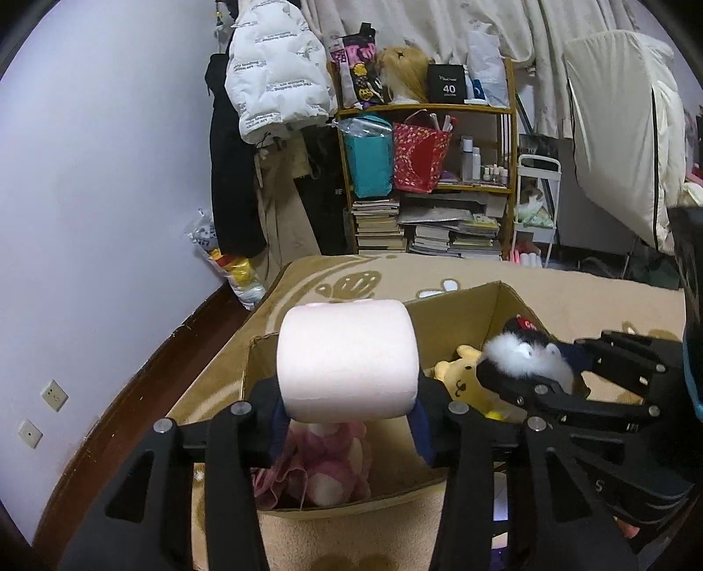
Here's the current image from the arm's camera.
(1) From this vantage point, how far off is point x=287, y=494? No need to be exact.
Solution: Its depth is about 11 centimeters.
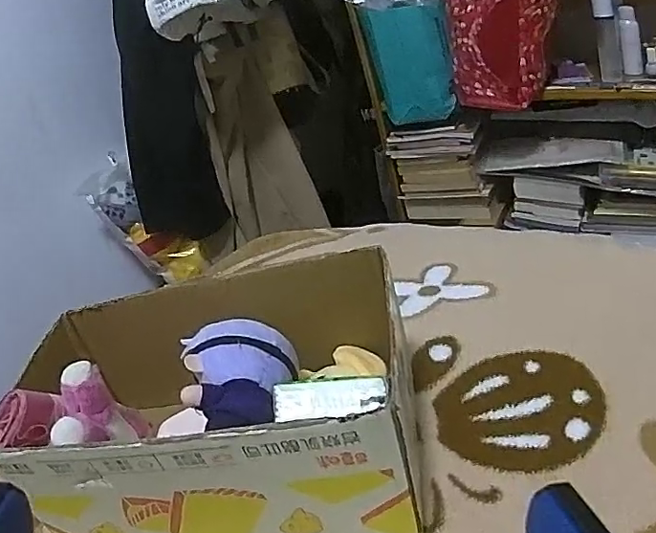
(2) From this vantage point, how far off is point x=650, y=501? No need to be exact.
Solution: Its depth is about 28 centimeters.
